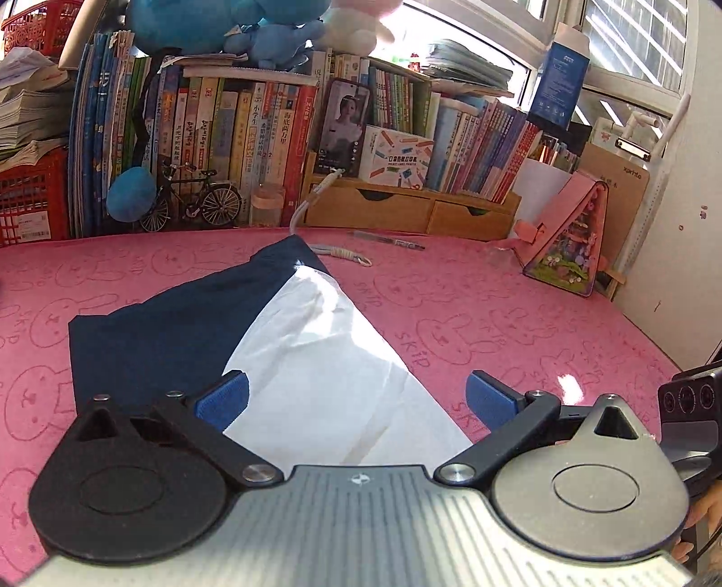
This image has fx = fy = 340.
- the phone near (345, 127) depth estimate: 0.51 meters.
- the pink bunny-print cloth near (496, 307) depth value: 0.47 meters.
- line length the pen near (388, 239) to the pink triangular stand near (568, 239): 0.37 meters.
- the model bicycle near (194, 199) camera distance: 0.45 meters.
